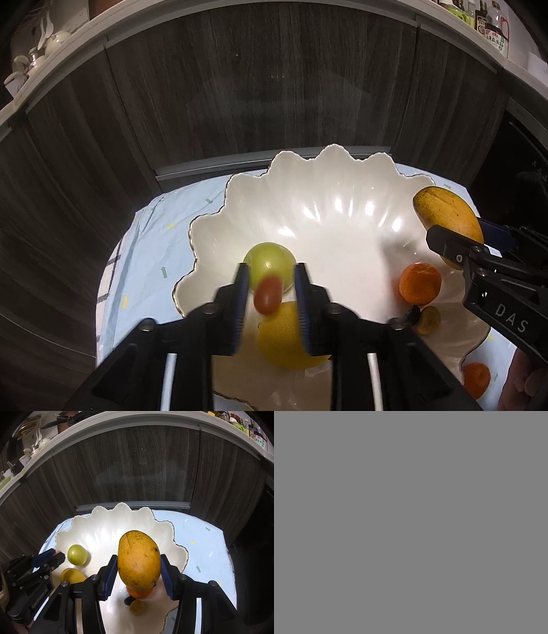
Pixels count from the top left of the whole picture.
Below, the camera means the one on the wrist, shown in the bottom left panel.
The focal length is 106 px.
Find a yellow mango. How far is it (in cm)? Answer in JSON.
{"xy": [139, 560], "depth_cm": 9.8}
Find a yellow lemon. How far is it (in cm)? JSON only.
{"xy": [73, 575], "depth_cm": 14.9}
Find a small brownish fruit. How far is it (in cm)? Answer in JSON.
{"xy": [137, 607], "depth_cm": 13.0}
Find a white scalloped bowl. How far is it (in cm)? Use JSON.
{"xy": [106, 521], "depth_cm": 24.8}
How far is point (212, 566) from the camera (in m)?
0.178
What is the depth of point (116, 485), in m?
0.393
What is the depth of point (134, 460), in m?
0.308
